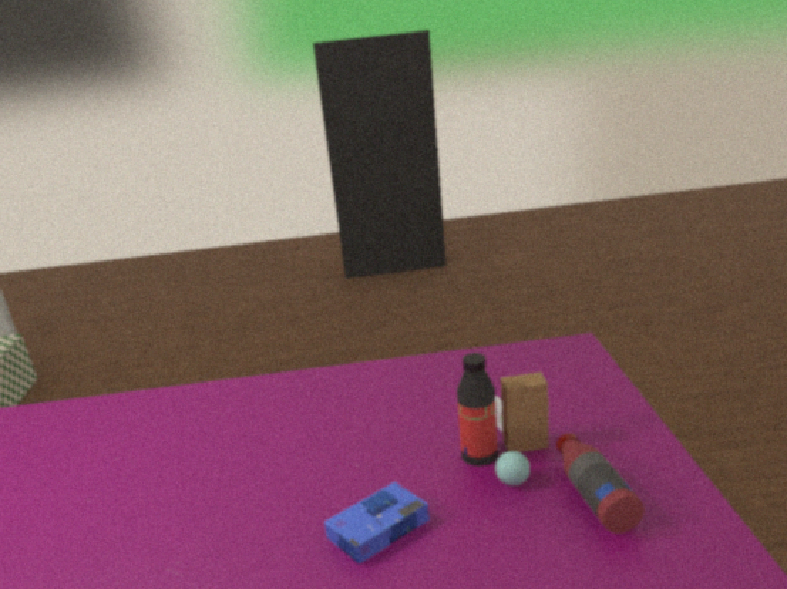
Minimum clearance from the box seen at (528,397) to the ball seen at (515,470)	4.2 centimetres
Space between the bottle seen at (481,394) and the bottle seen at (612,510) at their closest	7.8 centimetres
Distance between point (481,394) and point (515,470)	10.4 centimetres
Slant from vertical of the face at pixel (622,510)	0 deg
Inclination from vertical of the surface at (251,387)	90 deg
